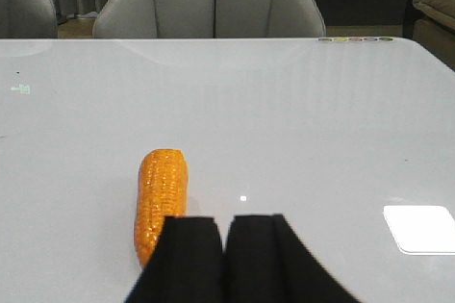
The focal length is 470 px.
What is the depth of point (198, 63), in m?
0.780
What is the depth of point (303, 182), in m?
0.460
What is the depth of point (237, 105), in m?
0.624
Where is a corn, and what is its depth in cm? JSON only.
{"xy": [160, 199], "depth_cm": 36.4}
